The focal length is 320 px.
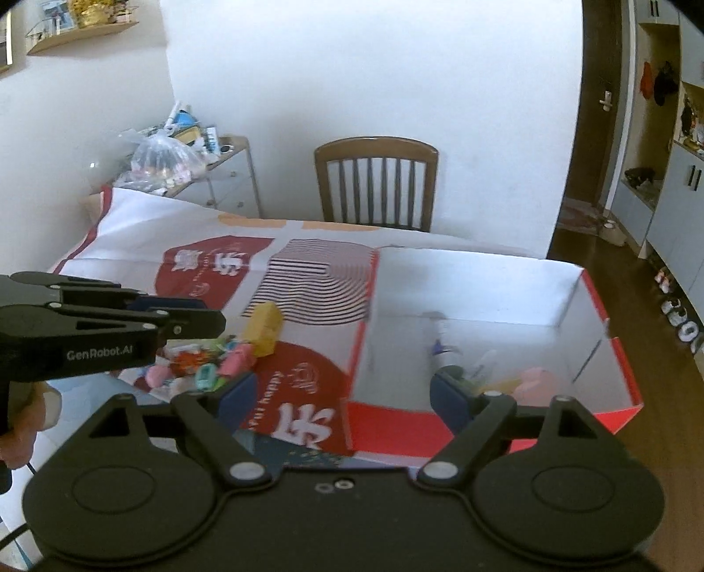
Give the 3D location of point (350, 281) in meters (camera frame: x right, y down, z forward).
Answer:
(0.009, -0.030, 0.508)

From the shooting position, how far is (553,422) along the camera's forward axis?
67mm

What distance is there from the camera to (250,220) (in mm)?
705

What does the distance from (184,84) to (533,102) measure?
4.610ft

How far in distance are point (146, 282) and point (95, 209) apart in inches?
20.83

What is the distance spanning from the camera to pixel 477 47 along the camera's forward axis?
0.786 m

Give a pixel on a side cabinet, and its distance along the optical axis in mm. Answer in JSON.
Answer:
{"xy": [235, 178], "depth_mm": 1192}

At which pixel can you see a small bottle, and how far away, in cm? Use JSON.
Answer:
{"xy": [442, 348], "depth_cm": 35.7}

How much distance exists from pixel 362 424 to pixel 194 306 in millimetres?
164

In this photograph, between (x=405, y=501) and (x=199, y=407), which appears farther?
(x=199, y=407)

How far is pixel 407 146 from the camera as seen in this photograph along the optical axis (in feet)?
3.501

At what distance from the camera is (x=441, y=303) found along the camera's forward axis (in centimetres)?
42.6

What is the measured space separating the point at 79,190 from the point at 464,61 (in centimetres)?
135.9

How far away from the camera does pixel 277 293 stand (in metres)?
0.511

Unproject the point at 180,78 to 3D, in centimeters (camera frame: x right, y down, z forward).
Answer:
(-71.8, -97.2, 106.0)

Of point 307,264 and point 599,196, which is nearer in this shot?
point 307,264

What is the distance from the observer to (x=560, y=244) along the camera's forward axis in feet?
6.253

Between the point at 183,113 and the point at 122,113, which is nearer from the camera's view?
the point at 122,113

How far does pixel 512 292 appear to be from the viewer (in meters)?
0.391
